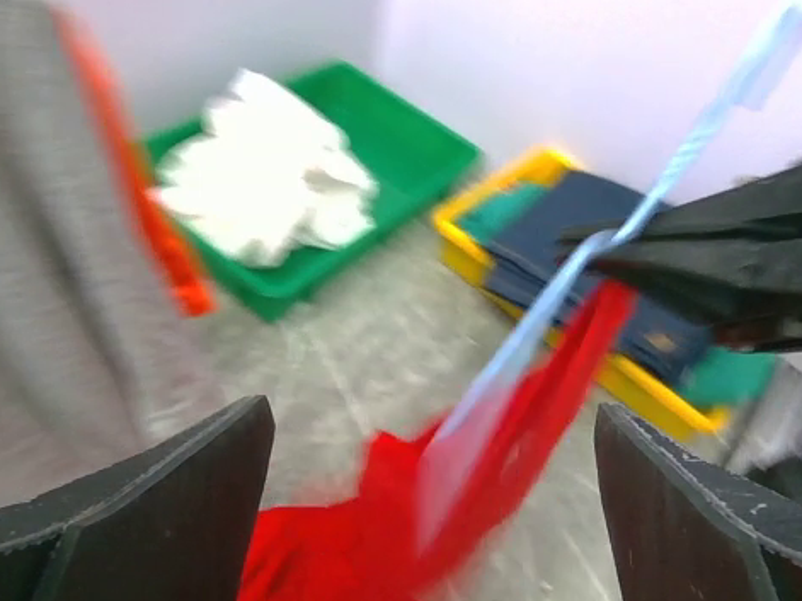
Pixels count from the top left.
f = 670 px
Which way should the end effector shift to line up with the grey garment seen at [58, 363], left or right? Left
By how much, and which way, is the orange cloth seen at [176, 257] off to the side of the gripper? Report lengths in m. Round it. Left by 0.19 m
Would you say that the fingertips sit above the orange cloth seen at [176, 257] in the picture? No
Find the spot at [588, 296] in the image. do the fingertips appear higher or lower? Lower
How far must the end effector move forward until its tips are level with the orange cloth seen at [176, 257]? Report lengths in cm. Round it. 24 cm
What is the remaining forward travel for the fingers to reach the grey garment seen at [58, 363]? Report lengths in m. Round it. 0.11 m
